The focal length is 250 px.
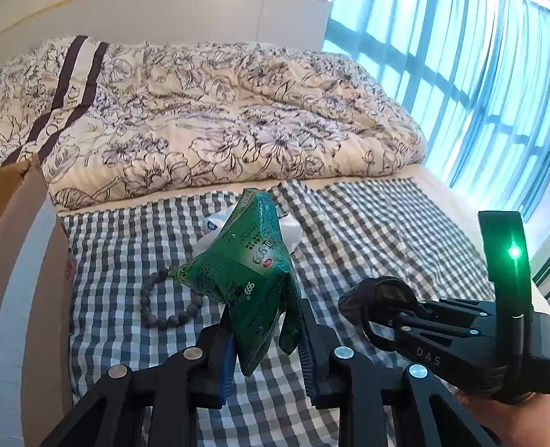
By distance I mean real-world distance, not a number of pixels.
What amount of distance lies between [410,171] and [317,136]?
0.296 metres

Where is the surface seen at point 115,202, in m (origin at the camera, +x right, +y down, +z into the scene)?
(-0.267, -0.041, 0.362)

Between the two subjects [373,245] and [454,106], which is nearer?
[373,245]

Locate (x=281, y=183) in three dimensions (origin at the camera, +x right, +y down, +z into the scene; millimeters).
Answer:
(11, -65, 401)

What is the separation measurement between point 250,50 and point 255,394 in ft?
2.651

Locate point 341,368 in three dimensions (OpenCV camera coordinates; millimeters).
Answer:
(22, 46, 69)

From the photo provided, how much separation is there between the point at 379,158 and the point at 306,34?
3.021 feet

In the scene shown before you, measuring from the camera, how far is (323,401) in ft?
0.202

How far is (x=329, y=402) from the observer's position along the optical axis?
0.062m

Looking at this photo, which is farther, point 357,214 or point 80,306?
point 357,214

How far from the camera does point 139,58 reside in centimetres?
59.5

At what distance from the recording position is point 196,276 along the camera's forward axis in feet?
0.340

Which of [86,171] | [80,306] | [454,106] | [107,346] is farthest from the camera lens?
[454,106]

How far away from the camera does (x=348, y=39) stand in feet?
3.505

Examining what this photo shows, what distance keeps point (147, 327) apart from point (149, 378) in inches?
7.07

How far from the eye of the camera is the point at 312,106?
55.0 cm

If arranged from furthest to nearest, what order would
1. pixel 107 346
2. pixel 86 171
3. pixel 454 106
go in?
pixel 454 106
pixel 86 171
pixel 107 346

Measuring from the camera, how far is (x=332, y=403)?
62 mm

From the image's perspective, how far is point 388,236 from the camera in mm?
366

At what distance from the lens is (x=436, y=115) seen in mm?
1573

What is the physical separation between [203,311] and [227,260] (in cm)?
17.1

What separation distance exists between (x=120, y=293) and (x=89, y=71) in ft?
2.251
